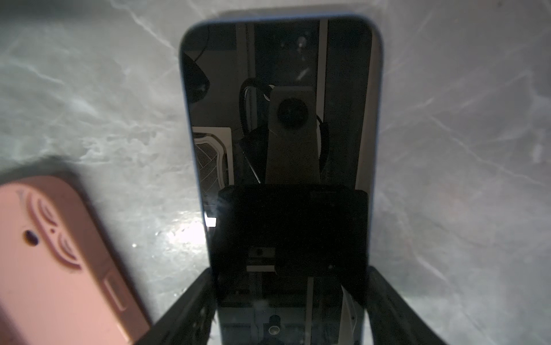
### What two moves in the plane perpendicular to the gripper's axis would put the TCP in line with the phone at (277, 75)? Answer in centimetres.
left 0.2, up 8.3

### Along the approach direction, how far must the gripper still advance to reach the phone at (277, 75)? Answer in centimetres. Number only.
2.5

